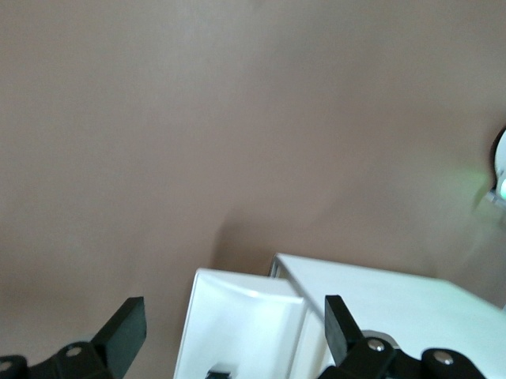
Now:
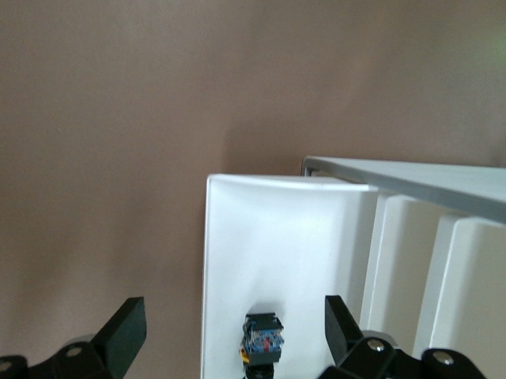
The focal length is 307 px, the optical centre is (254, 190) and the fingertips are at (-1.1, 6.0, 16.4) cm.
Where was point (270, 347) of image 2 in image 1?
out of view
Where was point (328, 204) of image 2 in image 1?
[277, 306]
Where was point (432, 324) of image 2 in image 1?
out of view
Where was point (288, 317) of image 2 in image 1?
[240, 377]
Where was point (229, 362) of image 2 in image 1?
out of view
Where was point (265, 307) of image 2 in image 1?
[223, 367]
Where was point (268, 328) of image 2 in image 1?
out of view
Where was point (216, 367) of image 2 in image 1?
out of view
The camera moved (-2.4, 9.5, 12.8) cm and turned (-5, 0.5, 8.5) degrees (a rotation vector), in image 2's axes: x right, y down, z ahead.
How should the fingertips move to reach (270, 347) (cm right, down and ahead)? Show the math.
Match in image 1: out of view, so can't triangulate
Depth by eye ~ 29.9 cm
Right of the camera = (x - centre x) * depth / focal length = (270 - 254) * 29.9 / 307 = 1.6 cm
Down from the camera = (y - centre y) * depth / focal length = (347 - 190) * 29.9 / 307 = 15.3 cm
Offset = (right, down, depth) - fingertips = (1.6, 15.3, 29.9) - (-1.1, 6.0, 16.4) = (2.7, 9.3, 13.5) cm
Between the fingers? no
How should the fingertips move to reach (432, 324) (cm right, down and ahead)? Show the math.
Match in image 1: out of view, so can't triangulate
Depth by eye ~ 22.2 cm
Right of the camera ~ 13.0 cm
Down from the camera ~ 9.8 cm
Offset = (right, down, depth) - fingertips = (13.0, 9.8, 22.2) - (-1.1, 6.0, 16.4) = (14.1, 3.8, 5.8) cm
Between the fingers? no
